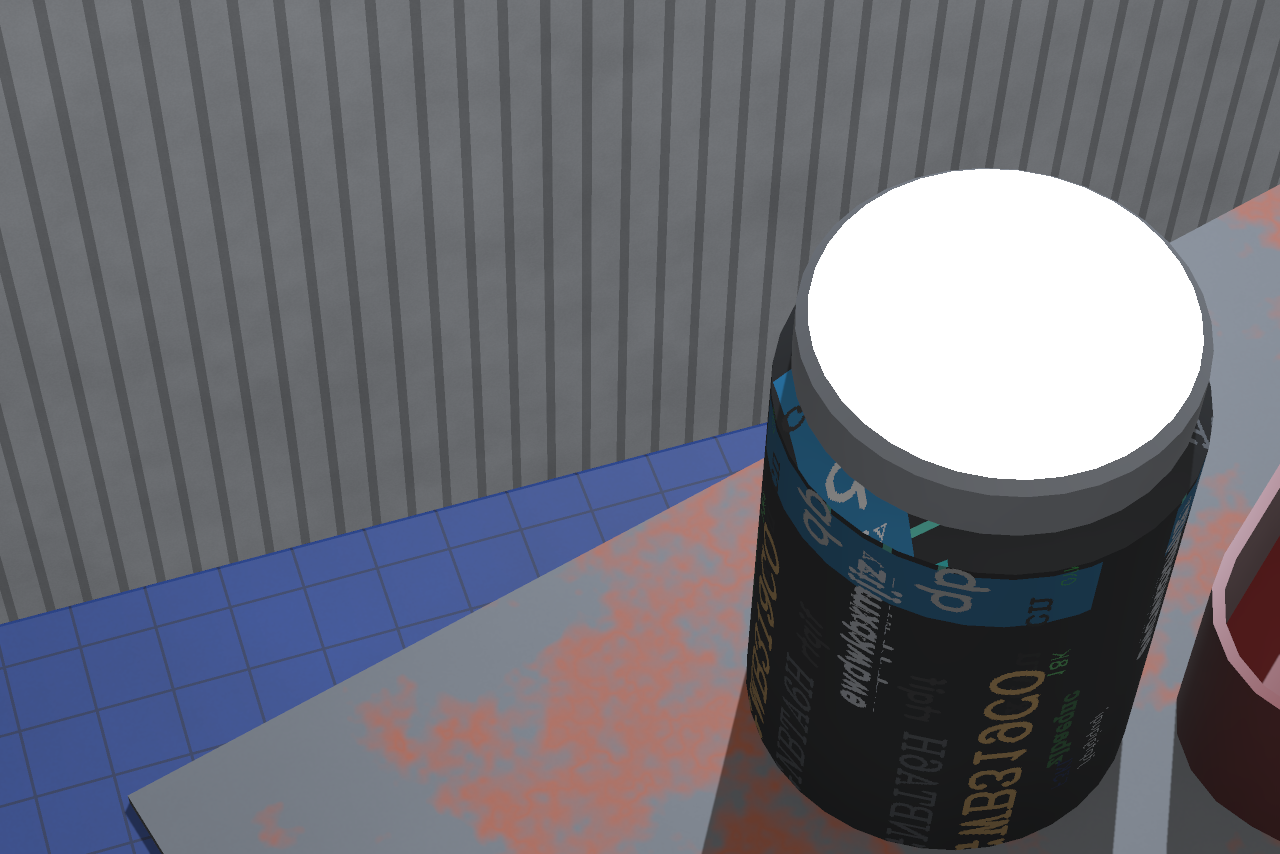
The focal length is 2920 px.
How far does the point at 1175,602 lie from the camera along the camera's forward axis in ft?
1.968

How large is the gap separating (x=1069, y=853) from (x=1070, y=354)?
0.412 ft

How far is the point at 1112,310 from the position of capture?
489mm

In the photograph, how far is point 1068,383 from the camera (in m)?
0.480

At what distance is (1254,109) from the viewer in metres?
1.223

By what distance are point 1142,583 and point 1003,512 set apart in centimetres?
4.3

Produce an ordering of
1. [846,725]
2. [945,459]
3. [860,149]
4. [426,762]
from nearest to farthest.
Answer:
1. [945,459]
2. [846,725]
3. [426,762]
4. [860,149]

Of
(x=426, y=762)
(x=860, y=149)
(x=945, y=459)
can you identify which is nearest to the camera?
(x=945, y=459)

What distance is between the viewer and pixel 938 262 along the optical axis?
495mm

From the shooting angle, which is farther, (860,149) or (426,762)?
(860,149)

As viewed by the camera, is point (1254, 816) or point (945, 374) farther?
point (1254, 816)

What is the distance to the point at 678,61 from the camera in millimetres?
1081

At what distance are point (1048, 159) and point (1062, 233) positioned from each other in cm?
71.5

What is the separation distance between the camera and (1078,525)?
1.570 ft

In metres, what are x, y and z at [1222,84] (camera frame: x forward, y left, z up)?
(1.202, -0.240, 0.141)

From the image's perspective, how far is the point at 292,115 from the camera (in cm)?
103.6

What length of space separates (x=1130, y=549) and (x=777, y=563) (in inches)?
2.66

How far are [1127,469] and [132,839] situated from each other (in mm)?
214

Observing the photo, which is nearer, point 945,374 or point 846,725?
point 945,374

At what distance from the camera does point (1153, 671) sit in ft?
1.936

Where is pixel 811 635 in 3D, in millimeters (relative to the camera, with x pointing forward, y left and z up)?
(523, -31, -37)

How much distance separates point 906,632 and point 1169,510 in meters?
0.049

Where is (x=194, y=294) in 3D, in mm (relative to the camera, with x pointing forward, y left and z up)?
(1095, 167, 50)
